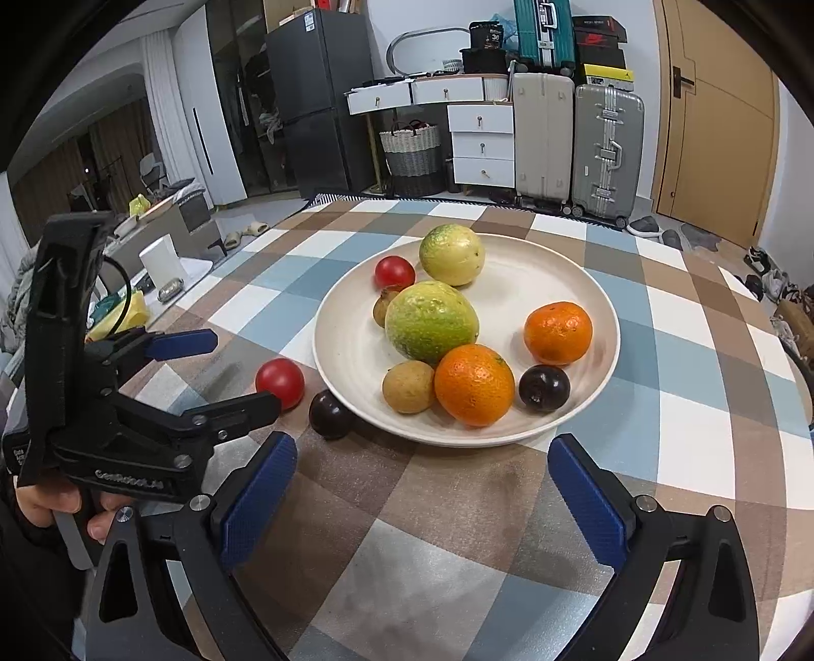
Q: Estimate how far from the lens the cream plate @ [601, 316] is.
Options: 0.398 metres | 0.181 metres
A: 0.181 metres
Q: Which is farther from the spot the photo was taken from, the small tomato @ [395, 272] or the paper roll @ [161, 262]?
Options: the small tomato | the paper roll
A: the paper roll
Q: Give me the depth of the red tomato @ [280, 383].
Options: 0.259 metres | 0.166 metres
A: 0.166 metres
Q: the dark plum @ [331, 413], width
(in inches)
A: 1.0 inches.
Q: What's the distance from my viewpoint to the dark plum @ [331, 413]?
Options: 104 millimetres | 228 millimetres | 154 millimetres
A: 154 millimetres
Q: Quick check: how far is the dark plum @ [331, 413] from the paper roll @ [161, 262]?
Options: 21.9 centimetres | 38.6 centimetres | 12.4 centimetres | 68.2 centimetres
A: 68.2 centimetres
